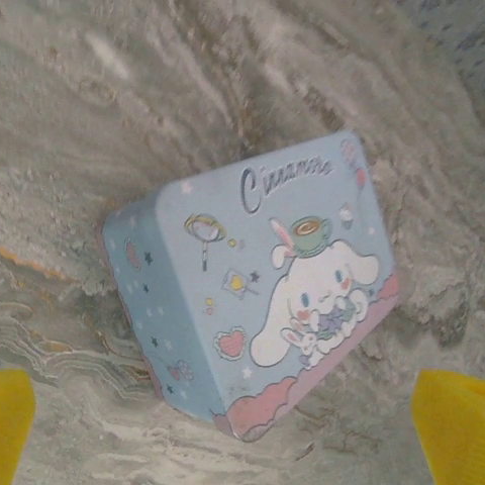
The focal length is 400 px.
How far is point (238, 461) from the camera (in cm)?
27.9
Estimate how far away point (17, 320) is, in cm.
19.8
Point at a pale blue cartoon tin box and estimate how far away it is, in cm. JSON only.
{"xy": [253, 267], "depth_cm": 20.2}
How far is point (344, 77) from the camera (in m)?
0.408
